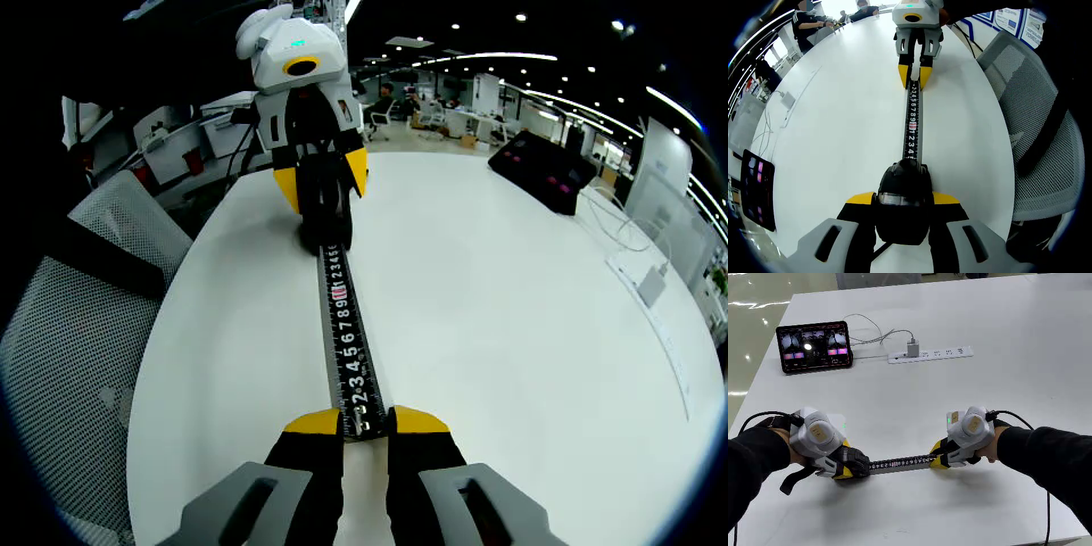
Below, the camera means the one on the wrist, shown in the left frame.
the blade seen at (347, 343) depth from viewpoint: 14.9 cm
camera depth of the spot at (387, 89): 328.9 cm
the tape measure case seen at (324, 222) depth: 20.8 cm
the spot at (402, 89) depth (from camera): 376.6 cm
